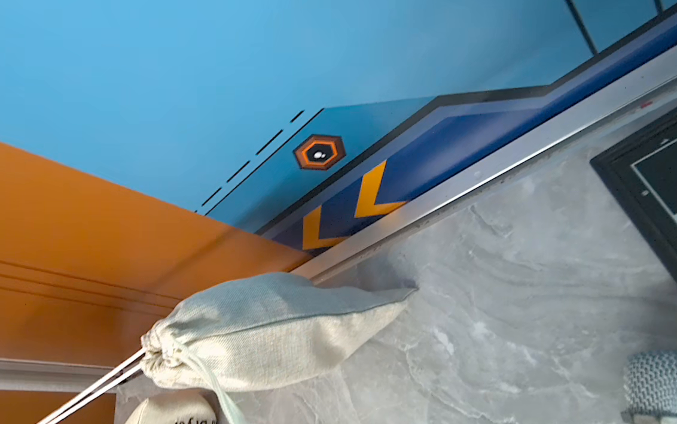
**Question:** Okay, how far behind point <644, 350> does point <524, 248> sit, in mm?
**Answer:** 63

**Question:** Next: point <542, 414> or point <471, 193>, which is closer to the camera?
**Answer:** point <542, 414>

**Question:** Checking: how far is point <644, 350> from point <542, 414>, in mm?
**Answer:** 71

